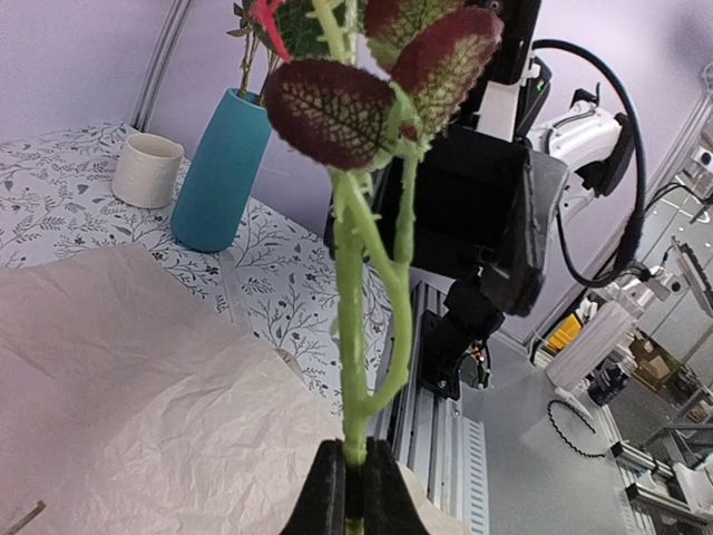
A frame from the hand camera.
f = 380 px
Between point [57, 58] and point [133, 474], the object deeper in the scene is point [57, 58].
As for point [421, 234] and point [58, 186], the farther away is point [58, 186].
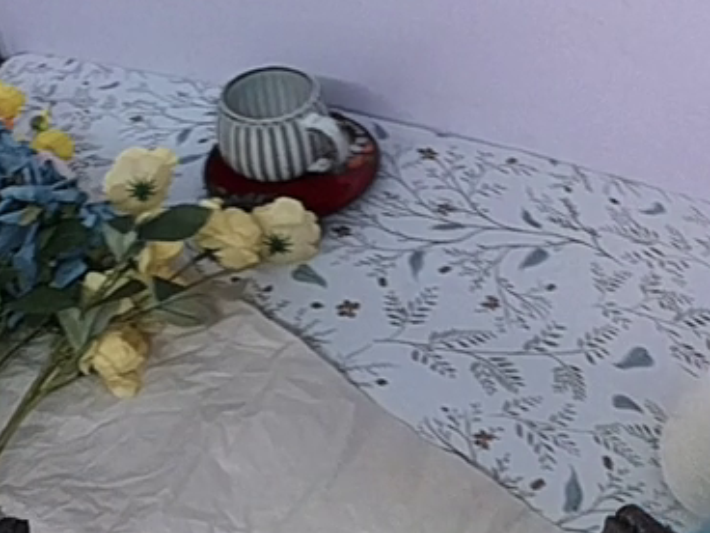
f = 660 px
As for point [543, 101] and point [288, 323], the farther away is point [543, 101].
